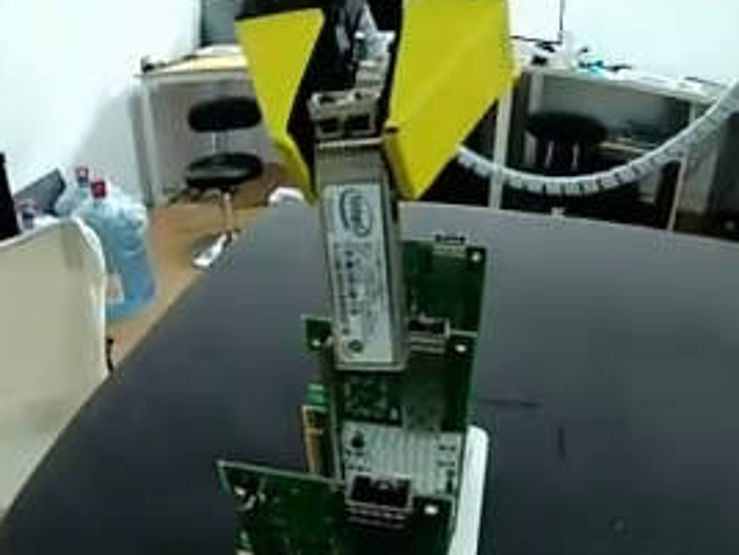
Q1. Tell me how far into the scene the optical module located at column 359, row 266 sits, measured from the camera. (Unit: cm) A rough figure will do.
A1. Along the camera's viewing axis, the optical module located at column 359, row 266 is 11 centimeters out.

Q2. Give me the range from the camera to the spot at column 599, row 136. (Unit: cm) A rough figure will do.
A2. The camera is separated from the spot at column 599, row 136 by 213 centimeters.

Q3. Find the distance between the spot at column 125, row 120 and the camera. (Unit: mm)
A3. The depth of the spot at column 125, row 120 is 2619 millimeters.

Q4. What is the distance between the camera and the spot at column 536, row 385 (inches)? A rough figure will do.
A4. In this image, the depth of the spot at column 536, row 385 is roughly 16 inches.

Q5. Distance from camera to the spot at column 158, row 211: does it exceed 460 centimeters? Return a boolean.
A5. False

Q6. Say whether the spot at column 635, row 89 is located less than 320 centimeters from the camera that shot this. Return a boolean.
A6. True

